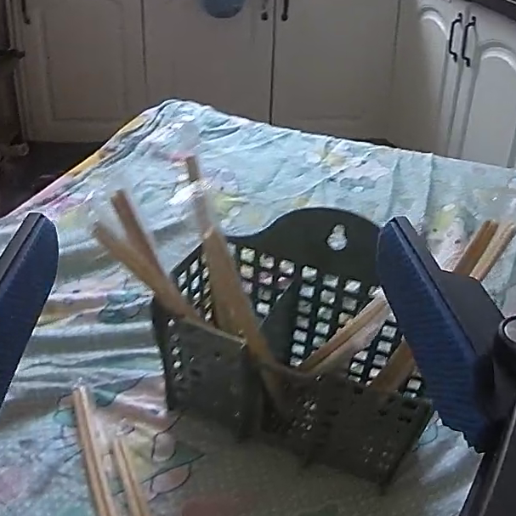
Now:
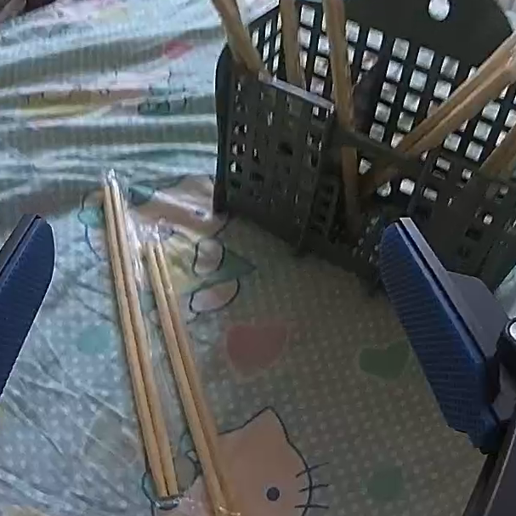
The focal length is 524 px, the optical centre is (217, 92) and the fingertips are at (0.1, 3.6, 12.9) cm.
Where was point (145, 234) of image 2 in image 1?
[110, 431]
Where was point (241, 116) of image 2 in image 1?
[177, 343]
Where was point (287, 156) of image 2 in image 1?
[222, 364]
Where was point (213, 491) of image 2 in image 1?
out of view
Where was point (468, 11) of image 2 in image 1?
[363, 239]
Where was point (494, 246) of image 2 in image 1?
[390, 436]
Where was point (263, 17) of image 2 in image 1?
[186, 260]
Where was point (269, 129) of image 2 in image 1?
[203, 348]
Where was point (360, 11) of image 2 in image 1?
[271, 246]
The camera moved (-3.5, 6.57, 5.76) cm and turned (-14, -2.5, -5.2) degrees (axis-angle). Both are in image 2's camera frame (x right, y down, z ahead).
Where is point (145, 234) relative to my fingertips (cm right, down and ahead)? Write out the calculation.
Match in image 1: (110, 431)
Lens distortion: too large to triangulate
Estimated depth ≈ 29.5 cm
Right of the camera ≈ -4.2 cm
Down from the camera ≈ 8.3 cm
From the fingertips = (right, down, depth) − fingertips = (-4.2, 8.3, 29.5) − (0.1, 3.6, 12.9) = (-4.3, 4.7, 16.6) cm
Would closing now pinch that exact spot? no
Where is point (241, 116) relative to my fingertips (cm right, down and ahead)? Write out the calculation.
Match in image 1: (177, 343)
Lens distortion: too large to triangulate
Estimated depth ≈ 27.1 cm
Right of the camera = (x − centre x) × depth ÷ focal length = (241 − 217) × 27.1 ÷ 524 = 1.2 cm
Down from the camera = (y − centre y) × depth ÷ focal length = (116 − 92) × 27.1 ÷ 524 = 1.2 cm
From the fingertips = (right, down, depth) − fingertips = (1.2, 1.2, 27.1) − (0.1, 3.6, 12.9) = (1.1, -2.4, 14.2) cm
Would closing now pinch that exact spot? no
